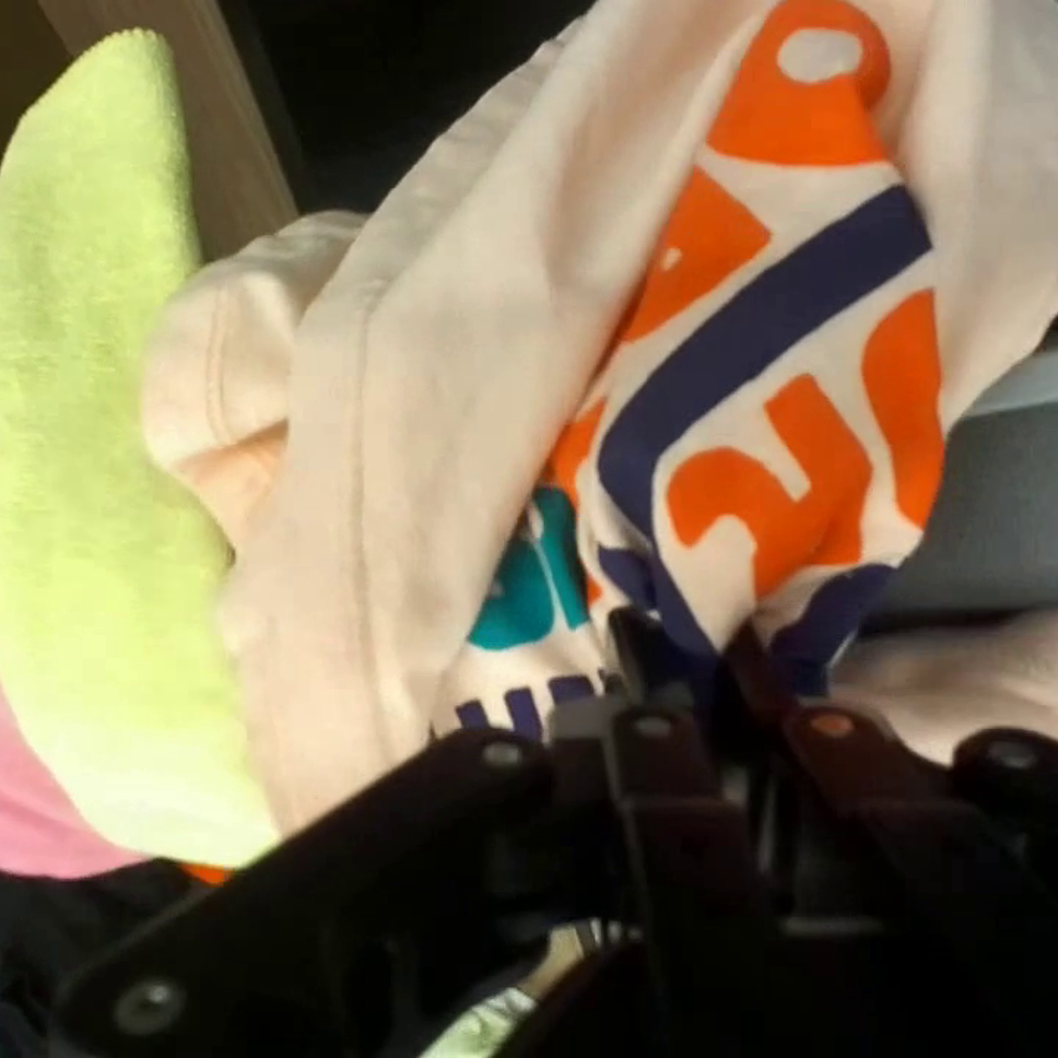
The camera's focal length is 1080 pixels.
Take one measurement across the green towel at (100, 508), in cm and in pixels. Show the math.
Actual span ~ 20.4 cm
Endpoints: (46, 92), (145, 852)
Span in pixels = sqrt((145 - 46)**2 + (852 - 92)**2) = 766 px
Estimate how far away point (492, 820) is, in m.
0.111
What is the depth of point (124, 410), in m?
0.262
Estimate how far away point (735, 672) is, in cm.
14.7
